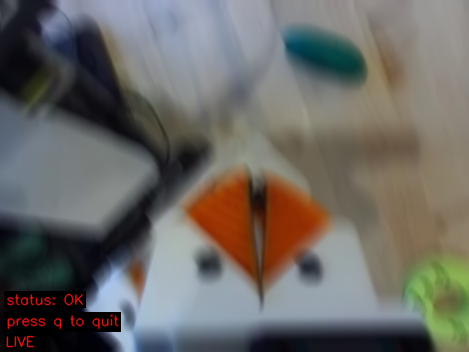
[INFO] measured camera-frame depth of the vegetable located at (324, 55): 14 inches.
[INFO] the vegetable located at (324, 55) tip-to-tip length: 4 inches.
